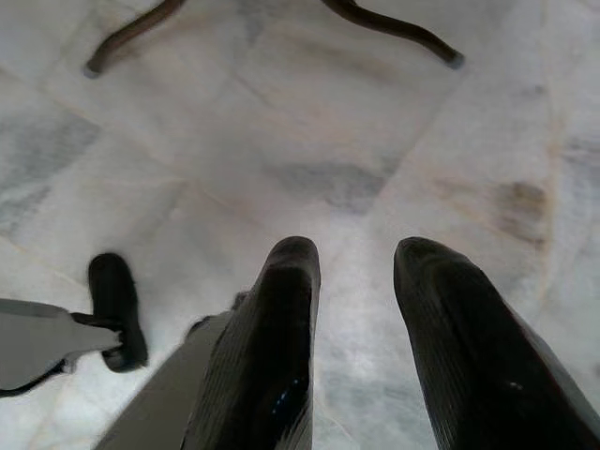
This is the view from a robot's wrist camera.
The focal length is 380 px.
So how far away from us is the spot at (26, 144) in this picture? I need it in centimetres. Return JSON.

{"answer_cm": 65.5}

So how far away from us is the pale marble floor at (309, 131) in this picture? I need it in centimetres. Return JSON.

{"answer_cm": 64.9}

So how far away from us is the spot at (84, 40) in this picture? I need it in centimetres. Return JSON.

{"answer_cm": 66.8}

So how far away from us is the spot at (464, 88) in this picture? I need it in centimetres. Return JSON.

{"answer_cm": 65.6}

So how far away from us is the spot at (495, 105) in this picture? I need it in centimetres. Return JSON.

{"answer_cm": 65.5}

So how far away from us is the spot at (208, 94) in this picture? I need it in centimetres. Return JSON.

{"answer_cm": 65.4}

